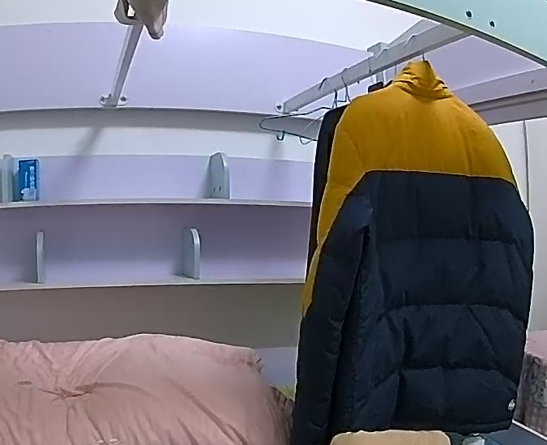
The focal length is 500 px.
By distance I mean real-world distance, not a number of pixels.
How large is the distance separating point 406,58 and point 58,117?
41.93 inches

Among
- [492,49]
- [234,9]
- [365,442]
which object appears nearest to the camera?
[365,442]

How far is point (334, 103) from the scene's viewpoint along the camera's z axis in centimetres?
173.9

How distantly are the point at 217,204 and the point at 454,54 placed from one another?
88.2cm

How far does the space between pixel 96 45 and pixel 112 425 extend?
1185mm

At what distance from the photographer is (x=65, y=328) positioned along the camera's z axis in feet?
4.870

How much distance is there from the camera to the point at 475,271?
110.9 cm

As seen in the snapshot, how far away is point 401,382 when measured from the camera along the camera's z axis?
3.554 feet

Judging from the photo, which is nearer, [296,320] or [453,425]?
[453,425]

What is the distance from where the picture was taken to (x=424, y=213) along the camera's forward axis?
1081 mm

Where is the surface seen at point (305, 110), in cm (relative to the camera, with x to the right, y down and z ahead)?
(12.6, -40.2, 178.8)

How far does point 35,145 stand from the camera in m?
1.483

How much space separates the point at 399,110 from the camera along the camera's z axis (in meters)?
1.089

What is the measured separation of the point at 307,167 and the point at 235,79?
1.291ft

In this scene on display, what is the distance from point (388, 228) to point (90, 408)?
0.791 m

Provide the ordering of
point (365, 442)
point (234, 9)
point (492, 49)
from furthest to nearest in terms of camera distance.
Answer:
point (234, 9) → point (492, 49) → point (365, 442)

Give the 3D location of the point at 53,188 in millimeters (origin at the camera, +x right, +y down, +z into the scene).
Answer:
(-689, -127, 1500)

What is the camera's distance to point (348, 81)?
143.5 centimetres

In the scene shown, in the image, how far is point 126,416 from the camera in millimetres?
1063

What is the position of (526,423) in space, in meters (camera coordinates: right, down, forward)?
(0.724, 0.480, 1.176)

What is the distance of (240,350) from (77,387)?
0.525m

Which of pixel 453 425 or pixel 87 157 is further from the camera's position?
pixel 87 157

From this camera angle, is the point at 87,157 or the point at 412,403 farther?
the point at 87,157
